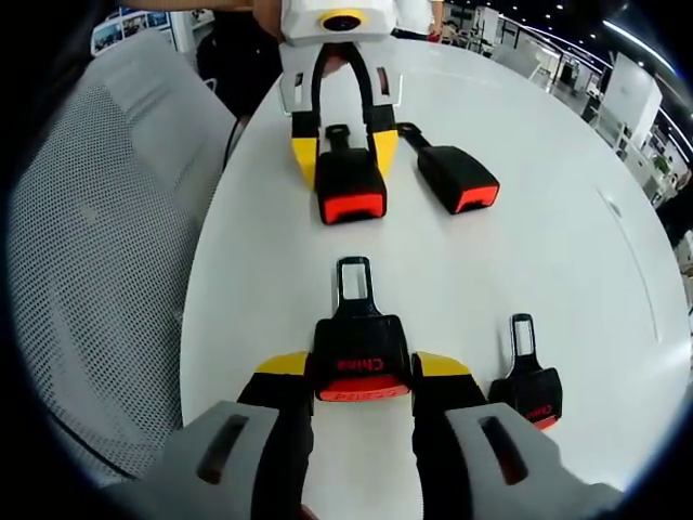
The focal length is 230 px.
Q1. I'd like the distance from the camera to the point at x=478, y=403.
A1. Roughly 6.1 cm.

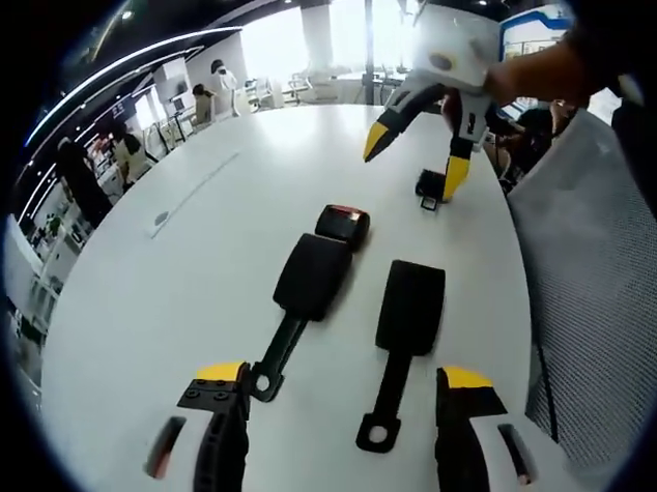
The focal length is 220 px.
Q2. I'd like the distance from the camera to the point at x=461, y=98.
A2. Roughly 16.3 cm.

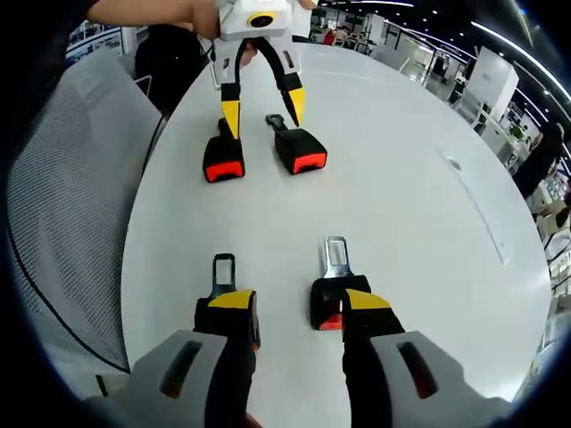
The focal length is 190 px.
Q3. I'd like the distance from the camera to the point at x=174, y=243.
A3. Roughly 17.9 cm.

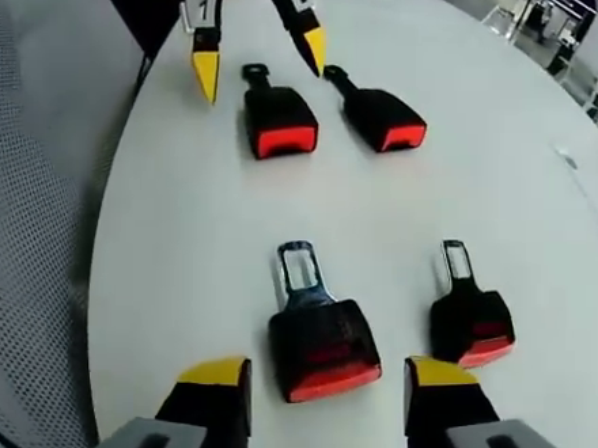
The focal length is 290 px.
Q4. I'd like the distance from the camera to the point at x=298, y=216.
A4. Roughly 20.0 cm.

